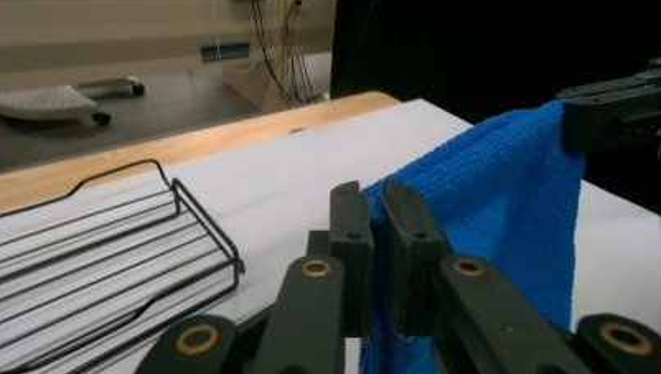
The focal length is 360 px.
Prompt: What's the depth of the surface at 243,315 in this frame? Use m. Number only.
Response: 0.267

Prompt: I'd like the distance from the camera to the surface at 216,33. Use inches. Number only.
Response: 55.2

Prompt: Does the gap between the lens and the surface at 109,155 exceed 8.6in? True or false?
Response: true

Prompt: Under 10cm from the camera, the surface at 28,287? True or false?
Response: false

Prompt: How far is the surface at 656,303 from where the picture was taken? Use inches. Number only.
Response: 12.5

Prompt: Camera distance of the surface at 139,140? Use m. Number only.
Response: 1.542

